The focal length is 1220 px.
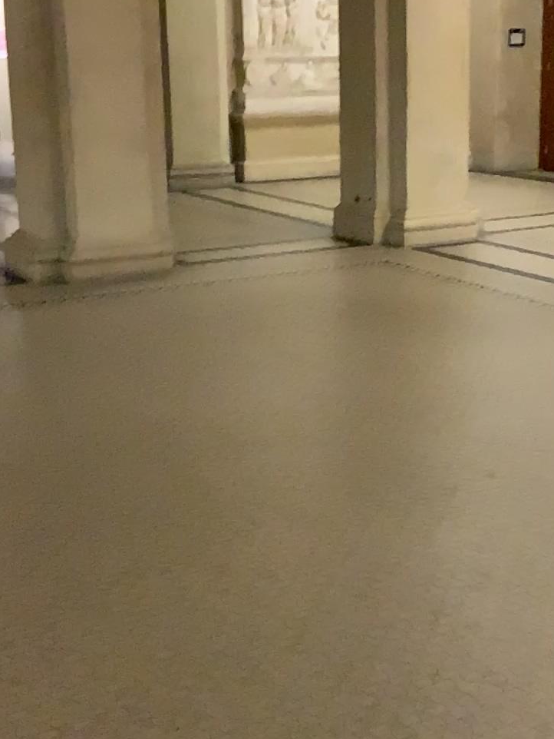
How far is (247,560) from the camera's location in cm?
366

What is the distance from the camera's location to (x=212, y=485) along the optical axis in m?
4.28

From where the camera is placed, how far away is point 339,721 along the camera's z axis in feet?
9.19

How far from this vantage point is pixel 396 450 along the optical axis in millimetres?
4559

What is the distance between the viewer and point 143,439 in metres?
4.78

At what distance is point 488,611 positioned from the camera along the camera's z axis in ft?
10.8

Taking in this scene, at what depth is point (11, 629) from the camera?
130 inches

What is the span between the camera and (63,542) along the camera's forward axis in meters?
3.85
